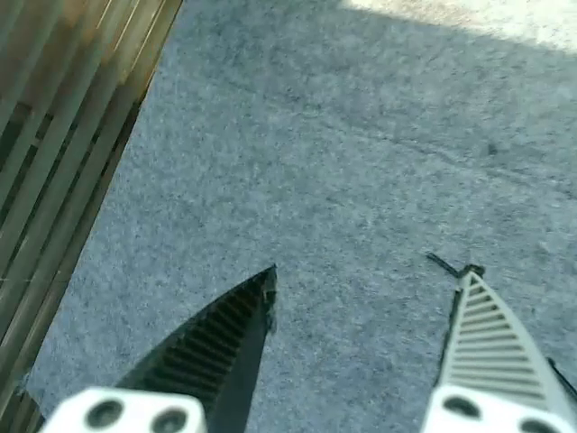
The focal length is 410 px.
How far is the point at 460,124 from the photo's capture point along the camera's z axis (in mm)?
233

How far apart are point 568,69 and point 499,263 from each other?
10.9 centimetres

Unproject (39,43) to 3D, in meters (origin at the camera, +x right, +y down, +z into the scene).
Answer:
(-0.182, -0.126, 0.298)

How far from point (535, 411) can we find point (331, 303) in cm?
18.2

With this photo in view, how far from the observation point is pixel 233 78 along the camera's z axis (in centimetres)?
30.5

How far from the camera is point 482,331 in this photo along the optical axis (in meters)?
0.10

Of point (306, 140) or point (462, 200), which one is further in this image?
point (306, 140)

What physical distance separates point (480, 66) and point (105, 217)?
0.29 metres

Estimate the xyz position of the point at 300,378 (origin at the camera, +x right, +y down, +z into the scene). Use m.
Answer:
(0.008, 0.100, 0.251)

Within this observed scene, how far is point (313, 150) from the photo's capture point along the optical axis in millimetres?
269

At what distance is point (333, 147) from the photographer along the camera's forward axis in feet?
0.86

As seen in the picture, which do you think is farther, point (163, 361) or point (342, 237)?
point (342, 237)

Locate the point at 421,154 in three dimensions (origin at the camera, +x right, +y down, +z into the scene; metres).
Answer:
(0.079, -0.036, 0.240)

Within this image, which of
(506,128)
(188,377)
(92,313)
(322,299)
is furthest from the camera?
(92,313)

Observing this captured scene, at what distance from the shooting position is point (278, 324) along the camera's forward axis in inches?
10.34

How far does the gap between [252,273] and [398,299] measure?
3.81 inches

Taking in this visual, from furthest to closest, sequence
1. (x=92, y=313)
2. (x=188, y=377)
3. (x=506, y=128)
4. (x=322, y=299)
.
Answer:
1. (x=92, y=313)
2. (x=322, y=299)
3. (x=506, y=128)
4. (x=188, y=377)

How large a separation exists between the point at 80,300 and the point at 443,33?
1.090 feet

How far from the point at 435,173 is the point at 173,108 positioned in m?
0.21

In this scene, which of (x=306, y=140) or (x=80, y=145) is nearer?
(x=306, y=140)

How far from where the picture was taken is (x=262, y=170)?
0.928 ft

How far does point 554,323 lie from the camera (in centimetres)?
20.1

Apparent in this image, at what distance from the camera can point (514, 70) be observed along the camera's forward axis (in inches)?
8.88
